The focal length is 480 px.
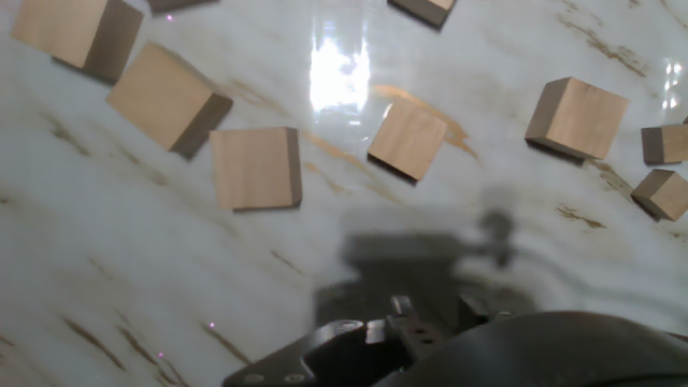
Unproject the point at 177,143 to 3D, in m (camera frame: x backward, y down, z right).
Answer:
(-0.372, -0.040, -0.132)

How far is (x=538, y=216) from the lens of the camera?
0.431 metres

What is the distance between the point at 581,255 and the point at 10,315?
0.518m

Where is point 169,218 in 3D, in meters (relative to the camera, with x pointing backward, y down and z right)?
(-0.433, 0.021, -0.162)

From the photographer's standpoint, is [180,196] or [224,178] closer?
[224,178]

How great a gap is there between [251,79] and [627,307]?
39.2 centimetres

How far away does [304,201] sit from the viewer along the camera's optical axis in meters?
0.431

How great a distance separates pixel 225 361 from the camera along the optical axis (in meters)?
0.446

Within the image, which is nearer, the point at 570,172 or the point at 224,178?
the point at 224,178

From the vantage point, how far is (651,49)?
41.6cm

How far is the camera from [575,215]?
1.413 feet

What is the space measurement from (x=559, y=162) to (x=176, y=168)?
1.101ft

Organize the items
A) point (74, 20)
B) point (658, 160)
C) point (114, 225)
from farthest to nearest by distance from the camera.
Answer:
point (114, 225)
point (658, 160)
point (74, 20)

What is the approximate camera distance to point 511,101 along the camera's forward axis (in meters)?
0.421

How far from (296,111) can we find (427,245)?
16.6cm

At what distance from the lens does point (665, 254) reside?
434 millimetres

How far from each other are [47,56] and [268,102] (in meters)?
0.194

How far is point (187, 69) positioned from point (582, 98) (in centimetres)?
30.2

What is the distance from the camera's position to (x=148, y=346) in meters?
0.445

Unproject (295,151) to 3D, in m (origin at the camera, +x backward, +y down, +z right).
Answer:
(-0.405, -0.037, -0.047)

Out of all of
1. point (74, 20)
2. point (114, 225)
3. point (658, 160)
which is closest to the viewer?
point (74, 20)

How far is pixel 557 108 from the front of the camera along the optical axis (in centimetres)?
37.7

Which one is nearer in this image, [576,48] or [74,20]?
[74,20]
